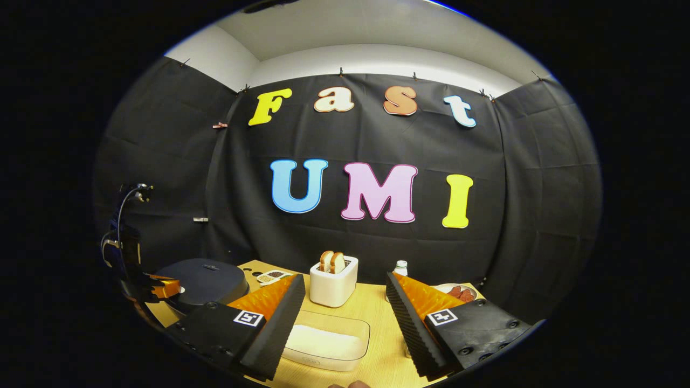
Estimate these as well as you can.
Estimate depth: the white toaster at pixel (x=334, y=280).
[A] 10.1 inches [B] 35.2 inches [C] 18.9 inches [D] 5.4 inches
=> C
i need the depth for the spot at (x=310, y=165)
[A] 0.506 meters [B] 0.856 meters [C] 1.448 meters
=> B
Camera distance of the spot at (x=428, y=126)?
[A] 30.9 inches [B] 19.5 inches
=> A
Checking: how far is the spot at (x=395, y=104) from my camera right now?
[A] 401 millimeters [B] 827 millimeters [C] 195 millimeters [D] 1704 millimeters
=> B
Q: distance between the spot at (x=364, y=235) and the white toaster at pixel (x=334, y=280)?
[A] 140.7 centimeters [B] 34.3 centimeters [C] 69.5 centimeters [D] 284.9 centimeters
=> B
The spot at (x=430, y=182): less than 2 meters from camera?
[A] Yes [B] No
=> A
